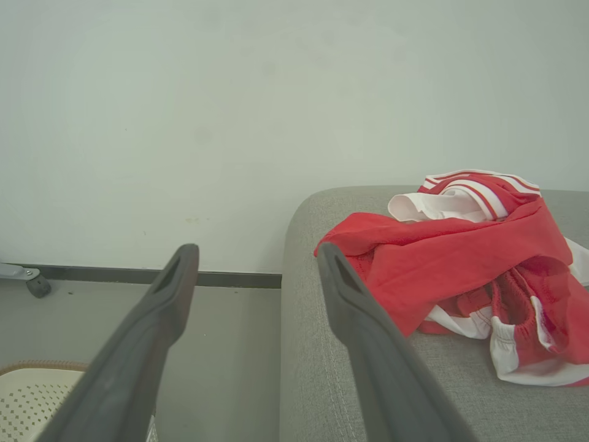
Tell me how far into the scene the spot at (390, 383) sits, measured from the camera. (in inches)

2.6 in

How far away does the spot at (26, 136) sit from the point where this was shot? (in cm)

62.8 cm

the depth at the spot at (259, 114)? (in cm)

61.9 cm

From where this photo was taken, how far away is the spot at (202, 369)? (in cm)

62.5 cm

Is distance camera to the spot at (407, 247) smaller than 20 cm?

no

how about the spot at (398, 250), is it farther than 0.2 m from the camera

yes

